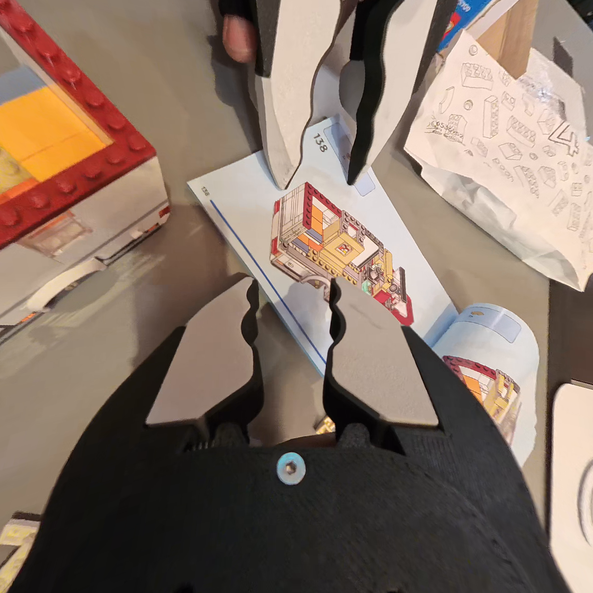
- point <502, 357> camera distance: 0.162 meters
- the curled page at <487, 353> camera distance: 0.162 meters
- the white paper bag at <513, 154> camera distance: 0.207 meters
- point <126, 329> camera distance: 0.126 meters
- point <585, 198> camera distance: 0.224 meters
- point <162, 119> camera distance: 0.141 meters
